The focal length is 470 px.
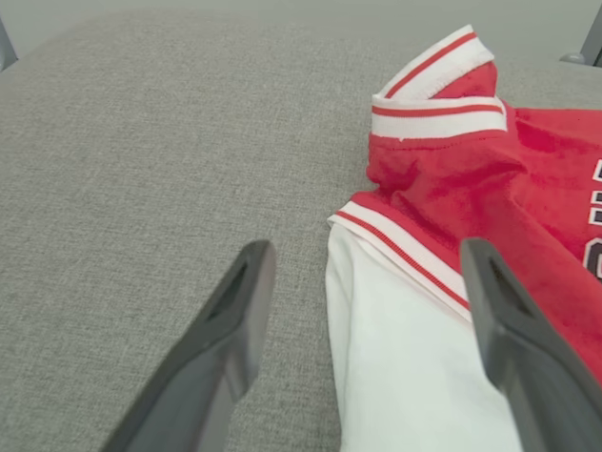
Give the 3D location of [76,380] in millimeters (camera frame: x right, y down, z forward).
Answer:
(-81, 57, 185)

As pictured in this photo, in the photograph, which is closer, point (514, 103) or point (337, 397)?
point (337, 397)

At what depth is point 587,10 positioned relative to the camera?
0.600m

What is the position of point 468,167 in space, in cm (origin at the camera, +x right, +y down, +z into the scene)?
(7.2, -2.5, 19.3)

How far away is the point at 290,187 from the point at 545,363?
18.9cm

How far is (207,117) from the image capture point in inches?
11.54

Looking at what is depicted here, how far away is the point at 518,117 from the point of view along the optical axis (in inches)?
9.92

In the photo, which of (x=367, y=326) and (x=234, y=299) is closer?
(x=234, y=299)

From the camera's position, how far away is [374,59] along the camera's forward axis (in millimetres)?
354

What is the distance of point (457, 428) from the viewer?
0.485ft

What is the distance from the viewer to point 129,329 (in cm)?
19.7

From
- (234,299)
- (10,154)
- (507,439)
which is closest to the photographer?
(234,299)

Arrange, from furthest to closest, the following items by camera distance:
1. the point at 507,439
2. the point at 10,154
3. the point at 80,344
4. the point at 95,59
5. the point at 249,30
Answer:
the point at 249,30 > the point at 95,59 > the point at 10,154 > the point at 80,344 > the point at 507,439

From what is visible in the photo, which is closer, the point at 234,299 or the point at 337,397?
the point at 234,299

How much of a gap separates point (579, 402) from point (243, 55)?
0.343 m

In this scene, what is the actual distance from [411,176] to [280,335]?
0.295ft

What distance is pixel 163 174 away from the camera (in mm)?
259

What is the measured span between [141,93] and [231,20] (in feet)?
0.457

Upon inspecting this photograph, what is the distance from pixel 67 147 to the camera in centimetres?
28.2

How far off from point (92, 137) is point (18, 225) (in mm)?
69

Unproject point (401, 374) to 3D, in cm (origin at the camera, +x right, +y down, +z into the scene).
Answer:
(3.5, 5.2, 16.2)

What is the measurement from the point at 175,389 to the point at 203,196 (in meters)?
0.179

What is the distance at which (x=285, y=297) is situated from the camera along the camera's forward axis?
20.0 centimetres
